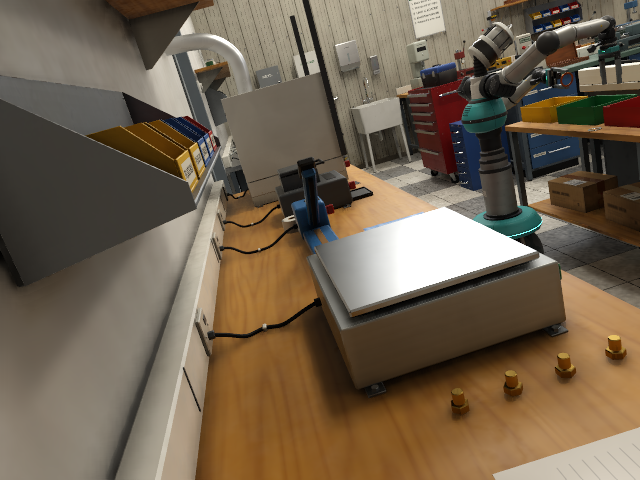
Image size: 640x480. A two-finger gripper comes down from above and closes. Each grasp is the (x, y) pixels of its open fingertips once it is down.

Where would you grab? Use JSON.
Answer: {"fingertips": [[494, 397], [531, 378]]}

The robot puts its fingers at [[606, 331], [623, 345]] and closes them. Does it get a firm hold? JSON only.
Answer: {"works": false, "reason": "misses"}

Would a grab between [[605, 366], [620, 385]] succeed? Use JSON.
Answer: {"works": false, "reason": "misses"}

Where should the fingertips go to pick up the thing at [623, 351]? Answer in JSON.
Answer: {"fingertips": [[595, 361], [637, 343]]}

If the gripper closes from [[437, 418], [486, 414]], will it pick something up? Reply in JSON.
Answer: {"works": false, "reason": "misses"}

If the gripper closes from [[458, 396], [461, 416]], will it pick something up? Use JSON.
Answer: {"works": true}

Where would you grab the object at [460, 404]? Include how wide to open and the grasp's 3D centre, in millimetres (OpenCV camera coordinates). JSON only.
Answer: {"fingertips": [[438, 402], [481, 411]], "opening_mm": 56, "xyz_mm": [169, 202, 621]}

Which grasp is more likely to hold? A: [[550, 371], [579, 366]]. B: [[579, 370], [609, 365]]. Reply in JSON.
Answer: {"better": "A", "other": "misses"}

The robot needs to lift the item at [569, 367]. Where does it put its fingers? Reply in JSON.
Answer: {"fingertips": [[542, 366], [587, 375]]}

